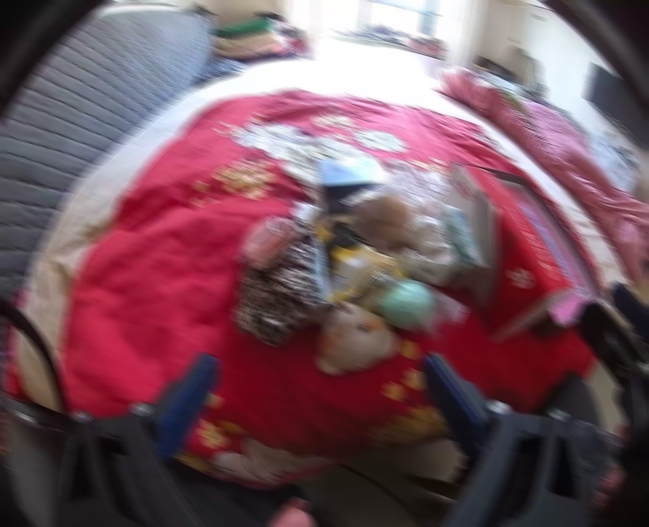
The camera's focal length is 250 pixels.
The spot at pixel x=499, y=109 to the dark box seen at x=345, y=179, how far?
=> 103.4 cm.
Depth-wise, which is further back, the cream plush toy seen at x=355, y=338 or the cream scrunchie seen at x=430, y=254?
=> The cream scrunchie.
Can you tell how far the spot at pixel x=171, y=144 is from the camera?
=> 37.3 cm.
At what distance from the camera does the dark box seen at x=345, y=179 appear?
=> 23.2 cm.
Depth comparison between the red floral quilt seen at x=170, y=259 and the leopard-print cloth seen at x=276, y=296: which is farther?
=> The red floral quilt.
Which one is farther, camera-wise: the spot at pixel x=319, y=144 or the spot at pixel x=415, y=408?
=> The spot at pixel x=319, y=144.
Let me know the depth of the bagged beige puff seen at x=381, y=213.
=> 20.7 cm.
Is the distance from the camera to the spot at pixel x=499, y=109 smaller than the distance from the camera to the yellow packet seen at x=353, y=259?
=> No.
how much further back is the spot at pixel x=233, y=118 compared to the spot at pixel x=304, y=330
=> 25.1 cm.
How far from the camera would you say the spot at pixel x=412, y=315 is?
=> 18.3 cm.
